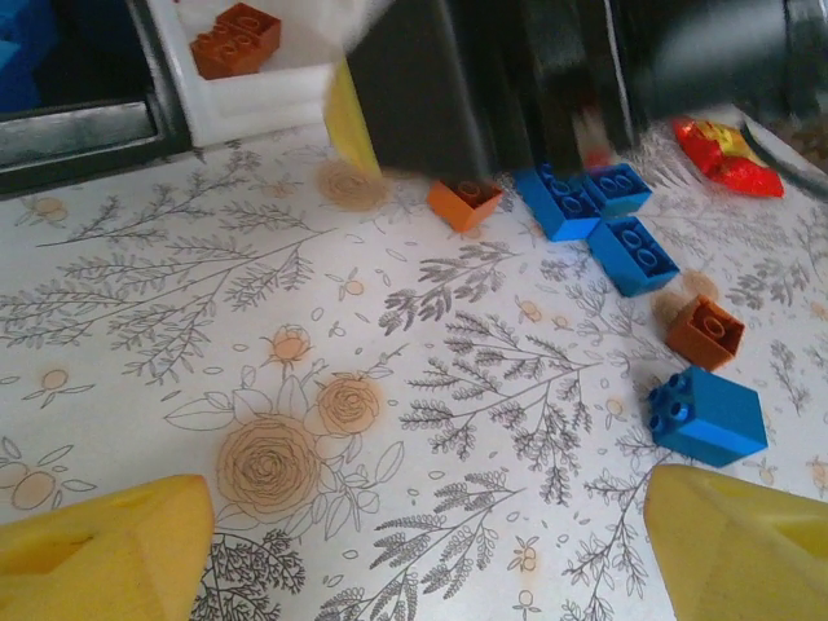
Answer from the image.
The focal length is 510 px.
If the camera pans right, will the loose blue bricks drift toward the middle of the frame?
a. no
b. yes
b
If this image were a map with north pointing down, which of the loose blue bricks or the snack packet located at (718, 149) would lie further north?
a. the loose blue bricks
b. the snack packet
a
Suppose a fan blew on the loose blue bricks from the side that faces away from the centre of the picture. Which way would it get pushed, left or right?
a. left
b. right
a
